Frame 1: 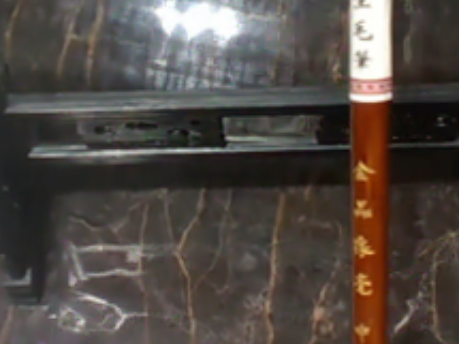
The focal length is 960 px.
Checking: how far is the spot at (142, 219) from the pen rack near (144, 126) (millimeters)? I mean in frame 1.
100 mm.

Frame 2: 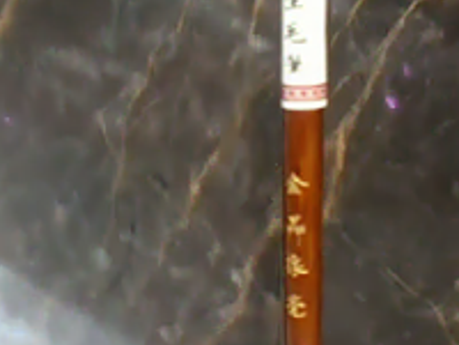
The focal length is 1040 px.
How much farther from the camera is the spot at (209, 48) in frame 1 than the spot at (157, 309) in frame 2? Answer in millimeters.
121 mm.

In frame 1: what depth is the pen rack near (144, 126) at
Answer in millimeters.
401 mm.

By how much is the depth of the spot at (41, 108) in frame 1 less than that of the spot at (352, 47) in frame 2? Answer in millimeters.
75 mm.

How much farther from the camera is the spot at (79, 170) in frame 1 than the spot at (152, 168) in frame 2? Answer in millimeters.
76 mm.

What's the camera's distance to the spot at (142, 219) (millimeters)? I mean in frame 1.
491 mm.

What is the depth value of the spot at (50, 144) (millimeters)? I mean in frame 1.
424 mm.

